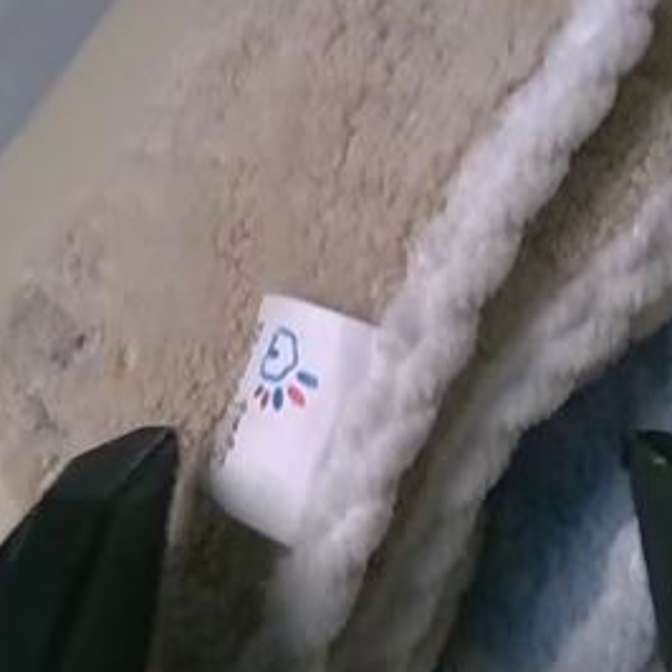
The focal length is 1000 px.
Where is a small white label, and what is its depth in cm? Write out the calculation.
Pixel: (314, 352)
Endpoints: (251, 526), (324, 308)
Apparent span = sqrt((324 - 251)^2 + (526 - 308)^2) = 230 px
True span ≈ 2.6 cm
Distance from the camera = focal length * true span / apparent span = 1000 * 2.6 / 230 = 11.3 cm
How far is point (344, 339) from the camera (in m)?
0.109
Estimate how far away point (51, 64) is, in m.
1.016
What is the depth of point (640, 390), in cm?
12.1
